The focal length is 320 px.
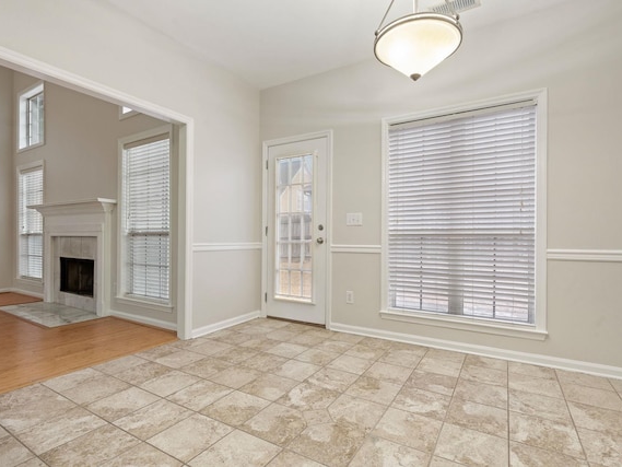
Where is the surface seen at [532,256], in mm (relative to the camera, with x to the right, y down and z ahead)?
(1853, 191, 2616)

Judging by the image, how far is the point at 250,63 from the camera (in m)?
3.60

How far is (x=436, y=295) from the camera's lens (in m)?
3.04

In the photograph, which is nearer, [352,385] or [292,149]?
[352,385]

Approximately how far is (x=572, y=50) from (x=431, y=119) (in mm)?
1130

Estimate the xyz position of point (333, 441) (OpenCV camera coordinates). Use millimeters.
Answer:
(121, 1073, 1652)

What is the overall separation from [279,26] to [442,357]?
3.31m

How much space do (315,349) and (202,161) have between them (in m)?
2.27

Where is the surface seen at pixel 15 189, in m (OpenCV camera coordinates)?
(-5.42, -0.80, 6.07)

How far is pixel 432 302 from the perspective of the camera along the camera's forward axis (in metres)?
3.07

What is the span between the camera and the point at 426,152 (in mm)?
3094

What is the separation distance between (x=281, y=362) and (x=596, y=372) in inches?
96.0

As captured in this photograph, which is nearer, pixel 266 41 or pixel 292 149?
pixel 266 41

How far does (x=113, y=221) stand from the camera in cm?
432

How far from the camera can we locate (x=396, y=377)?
93.5 inches

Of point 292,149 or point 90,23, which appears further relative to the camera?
point 292,149

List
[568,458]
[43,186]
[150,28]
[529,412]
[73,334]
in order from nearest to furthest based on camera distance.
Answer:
[568,458] → [529,412] → [150,28] → [73,334] → [43,186]

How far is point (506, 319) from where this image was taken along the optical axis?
8.93 feet

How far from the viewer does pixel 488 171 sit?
9.18ft

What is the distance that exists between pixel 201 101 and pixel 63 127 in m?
3.05

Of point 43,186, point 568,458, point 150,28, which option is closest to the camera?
point 568,458

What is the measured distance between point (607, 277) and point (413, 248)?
1470 millimetres

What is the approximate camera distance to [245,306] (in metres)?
3.98
